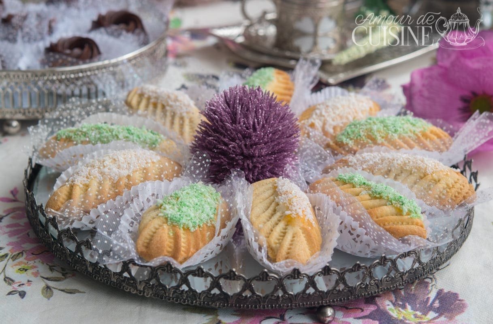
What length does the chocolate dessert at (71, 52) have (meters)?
0.042 meters.
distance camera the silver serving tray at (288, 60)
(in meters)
The camera is 0.731 meters from the silver serving tray at (288, 60).
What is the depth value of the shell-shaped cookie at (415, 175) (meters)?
Its depth is about 0.486 meters.
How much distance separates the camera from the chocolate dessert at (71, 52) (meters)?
The chocolate dessert at (71, 52) sits about 0.627 meters away.
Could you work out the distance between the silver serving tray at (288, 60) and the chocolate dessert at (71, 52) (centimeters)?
My estimate is 20.0 centimeters.
